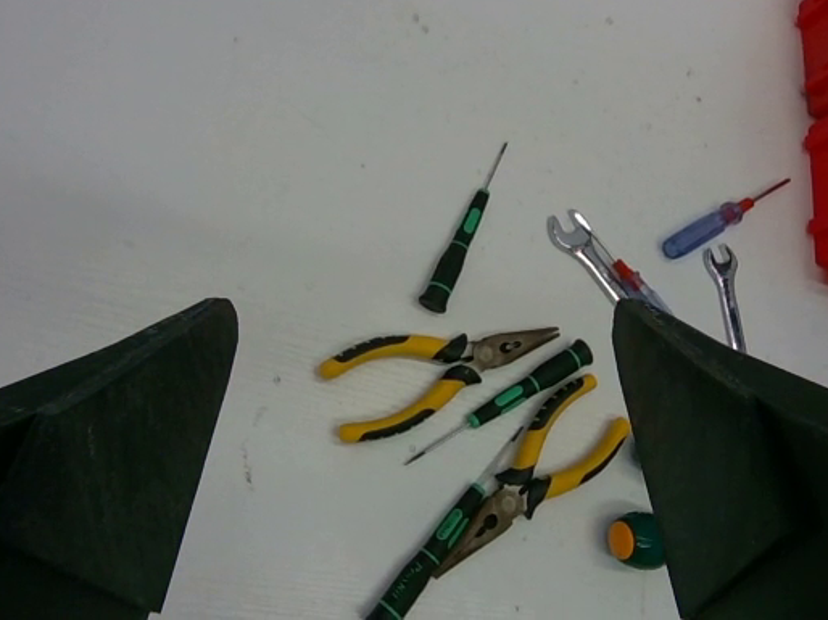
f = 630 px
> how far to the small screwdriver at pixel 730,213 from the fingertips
17.3 inches
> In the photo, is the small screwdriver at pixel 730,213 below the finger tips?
no
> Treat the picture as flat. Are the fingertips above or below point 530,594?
above
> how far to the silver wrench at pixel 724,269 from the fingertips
16.8 inches
